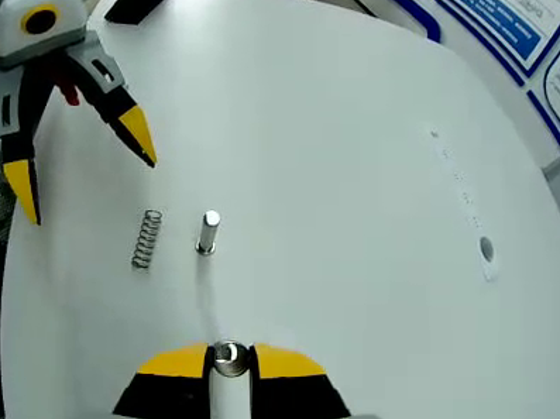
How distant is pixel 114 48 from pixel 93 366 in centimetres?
42.3

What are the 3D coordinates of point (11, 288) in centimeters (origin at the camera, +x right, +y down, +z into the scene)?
(-22.7, 7.2, 17.2)

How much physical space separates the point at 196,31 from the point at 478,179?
1.811 feet

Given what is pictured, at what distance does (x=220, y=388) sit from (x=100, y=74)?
262 mm

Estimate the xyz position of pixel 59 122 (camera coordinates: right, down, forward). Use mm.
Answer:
(-250, -103, 264)

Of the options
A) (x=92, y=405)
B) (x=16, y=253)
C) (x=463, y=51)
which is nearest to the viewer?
(x=92, y=405)

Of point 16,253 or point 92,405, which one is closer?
point 92,405

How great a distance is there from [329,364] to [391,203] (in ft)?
0.657

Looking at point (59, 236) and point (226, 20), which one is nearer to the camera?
point (59, 236)

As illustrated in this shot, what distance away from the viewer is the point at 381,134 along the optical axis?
40.6cm

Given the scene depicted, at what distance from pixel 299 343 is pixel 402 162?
0.922 feet

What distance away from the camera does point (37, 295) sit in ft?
0.591

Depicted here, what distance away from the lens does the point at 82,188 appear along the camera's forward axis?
239 mm

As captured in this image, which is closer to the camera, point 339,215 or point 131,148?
point 131,148

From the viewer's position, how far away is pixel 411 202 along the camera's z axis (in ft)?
1.177

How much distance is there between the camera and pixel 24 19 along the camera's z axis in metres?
0.104

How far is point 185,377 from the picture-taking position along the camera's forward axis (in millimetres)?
74

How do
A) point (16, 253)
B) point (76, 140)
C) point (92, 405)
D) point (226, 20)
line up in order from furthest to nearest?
point (226, 20), point (76, 140), point (16, 253), point (92, 405)

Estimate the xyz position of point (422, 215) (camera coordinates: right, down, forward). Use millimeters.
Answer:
(185, 8, 355)

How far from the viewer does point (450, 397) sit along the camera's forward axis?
24.8cm

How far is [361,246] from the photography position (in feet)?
0.990

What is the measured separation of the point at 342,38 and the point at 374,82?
0.481ft

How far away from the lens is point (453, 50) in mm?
1947
